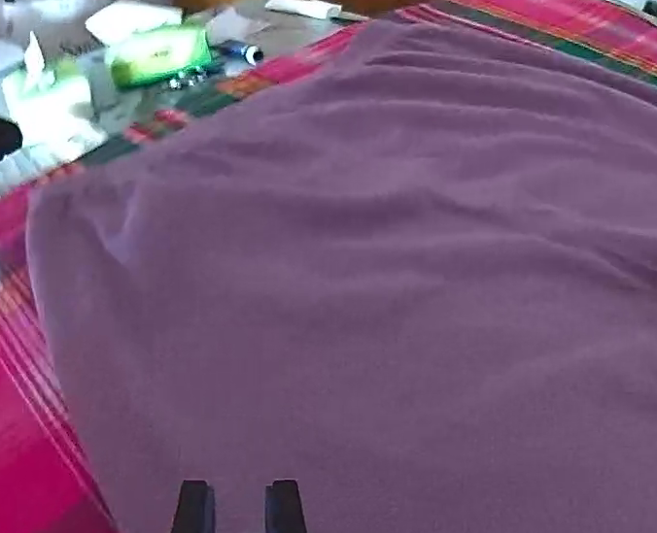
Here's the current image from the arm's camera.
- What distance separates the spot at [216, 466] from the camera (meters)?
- Close to 0.177 m.
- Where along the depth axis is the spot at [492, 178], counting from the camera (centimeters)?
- 28.8 cm.
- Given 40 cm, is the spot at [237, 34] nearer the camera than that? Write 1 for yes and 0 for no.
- 0
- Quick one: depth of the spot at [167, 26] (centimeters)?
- I'd estimate 71.4 cm.
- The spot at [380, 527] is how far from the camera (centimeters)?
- It's 16.1 cm away.
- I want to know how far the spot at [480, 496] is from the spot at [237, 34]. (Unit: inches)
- Around 31.1 in, point to point.
